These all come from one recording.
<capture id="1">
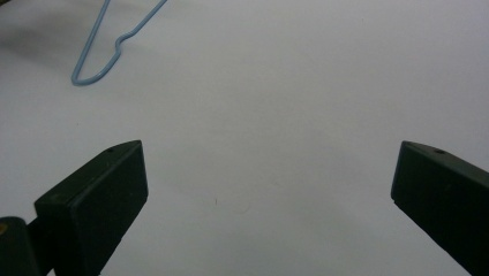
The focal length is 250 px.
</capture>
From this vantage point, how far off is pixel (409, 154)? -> 84 mm
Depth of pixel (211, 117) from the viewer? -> 228 mm
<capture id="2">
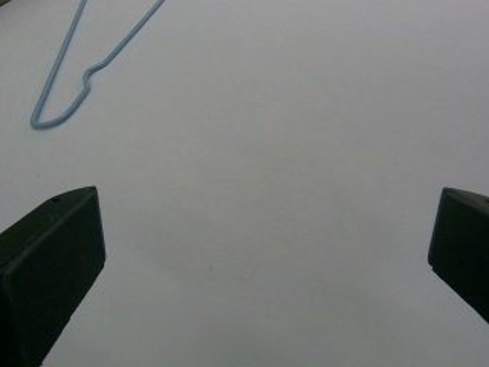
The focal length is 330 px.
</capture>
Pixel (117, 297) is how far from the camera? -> 190 mm
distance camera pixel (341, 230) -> 206 mm
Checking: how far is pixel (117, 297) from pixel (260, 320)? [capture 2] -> 84 mm
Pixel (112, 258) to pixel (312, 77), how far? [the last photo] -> 213 mm
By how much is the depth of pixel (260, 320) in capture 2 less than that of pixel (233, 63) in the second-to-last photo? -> 83 mm
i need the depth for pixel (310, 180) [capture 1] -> 194 mm
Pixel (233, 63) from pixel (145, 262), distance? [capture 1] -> 196 mm
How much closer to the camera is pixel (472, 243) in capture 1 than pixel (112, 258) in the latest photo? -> 137 mm
